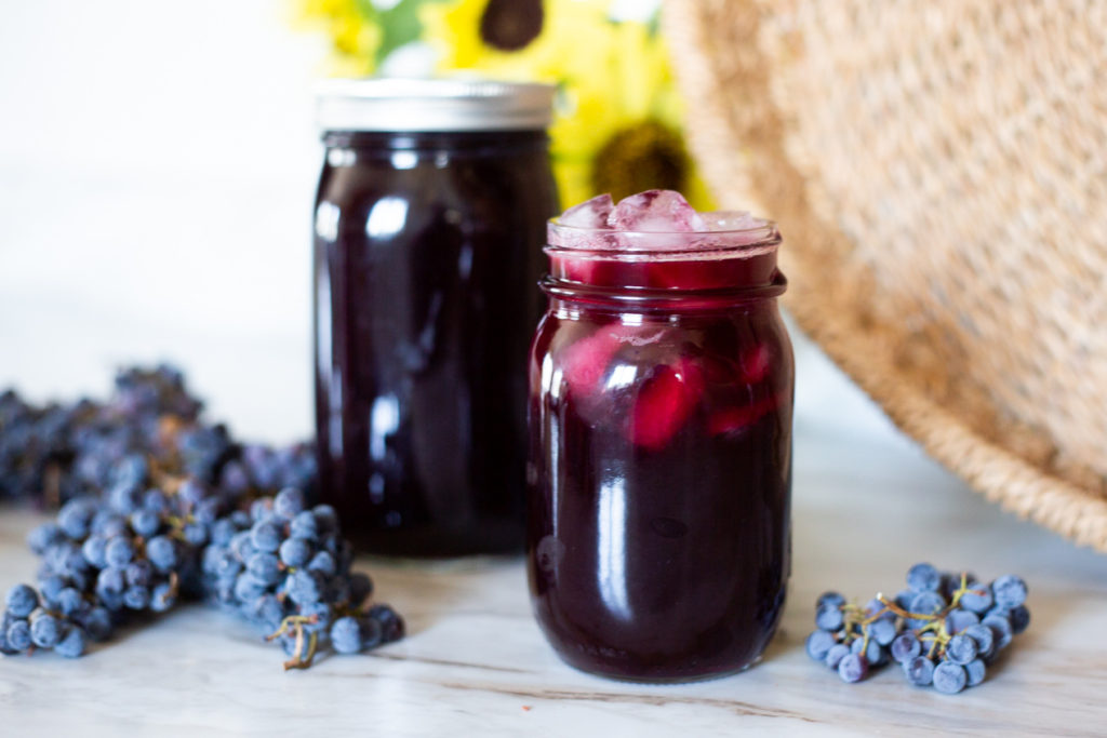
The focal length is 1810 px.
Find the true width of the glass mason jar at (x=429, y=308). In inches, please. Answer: 3.1 in.
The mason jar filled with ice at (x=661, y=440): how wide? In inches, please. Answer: 3.1 in.
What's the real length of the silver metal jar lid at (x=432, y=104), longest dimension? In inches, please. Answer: 3.2 in.
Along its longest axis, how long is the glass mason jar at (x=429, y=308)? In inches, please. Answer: 6.7 in.
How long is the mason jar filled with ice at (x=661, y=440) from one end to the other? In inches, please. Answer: 5.8 in.
